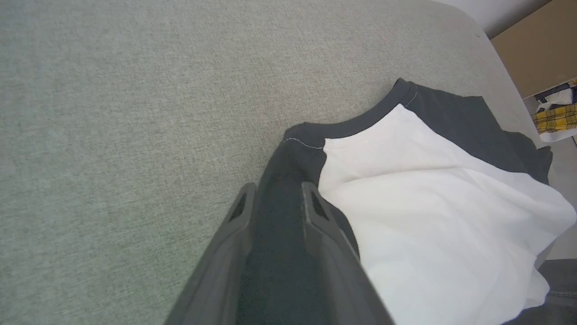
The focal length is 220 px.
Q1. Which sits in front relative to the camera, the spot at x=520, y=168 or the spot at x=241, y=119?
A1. The spot at x=241, y=119.

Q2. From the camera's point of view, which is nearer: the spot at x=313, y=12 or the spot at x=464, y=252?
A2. The spot at x=464, y=252.

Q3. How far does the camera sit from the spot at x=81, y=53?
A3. 6 in.

